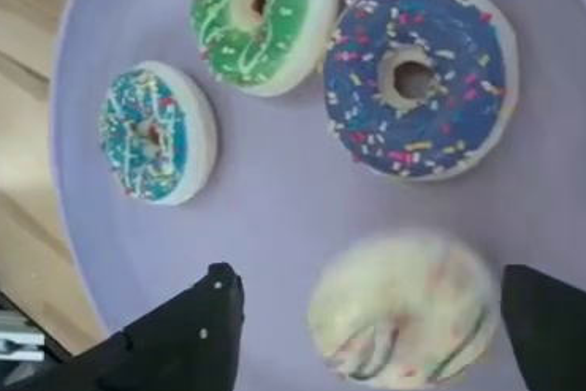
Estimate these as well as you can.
Say someone nudges the cream donut @ 403,309 straight toward the middle of the picture. Would it slide left or right?
Answer:
left
Suppose a camera move to centre the cream donut @ 403,309 is too large. Which side of centre will the cream donut @ 403,309 end up on, right or left?
Answer:
left
